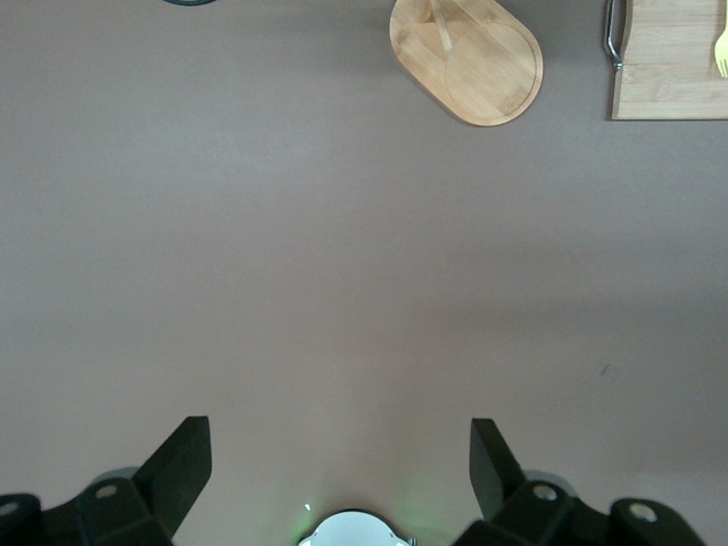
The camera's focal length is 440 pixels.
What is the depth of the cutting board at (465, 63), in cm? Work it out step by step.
Real size ~ 18.4 cm
Endpoints: (400, 63), (542, 63)
Apparent size = 542 - 400 = 142 px
Depth = focal length * real size / apparent size = 440 * 18.4 / 142 = 57.0 cm
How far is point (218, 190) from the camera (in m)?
0.629
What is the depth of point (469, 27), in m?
0.566
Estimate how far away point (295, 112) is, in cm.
60.5
